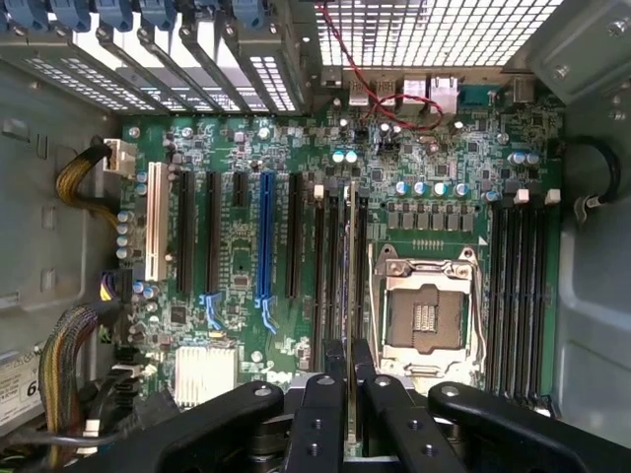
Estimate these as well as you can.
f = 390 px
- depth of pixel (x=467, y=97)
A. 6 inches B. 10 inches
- B
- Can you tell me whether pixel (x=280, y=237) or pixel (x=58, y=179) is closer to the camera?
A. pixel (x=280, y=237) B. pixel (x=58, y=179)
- B
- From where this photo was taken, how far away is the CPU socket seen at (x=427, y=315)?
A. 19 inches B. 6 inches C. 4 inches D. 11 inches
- D
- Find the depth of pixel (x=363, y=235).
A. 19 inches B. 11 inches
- B
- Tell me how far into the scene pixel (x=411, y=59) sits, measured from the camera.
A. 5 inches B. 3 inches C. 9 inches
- C
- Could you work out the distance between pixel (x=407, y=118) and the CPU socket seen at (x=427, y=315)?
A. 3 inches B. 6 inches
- B
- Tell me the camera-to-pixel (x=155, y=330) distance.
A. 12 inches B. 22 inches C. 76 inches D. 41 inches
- A
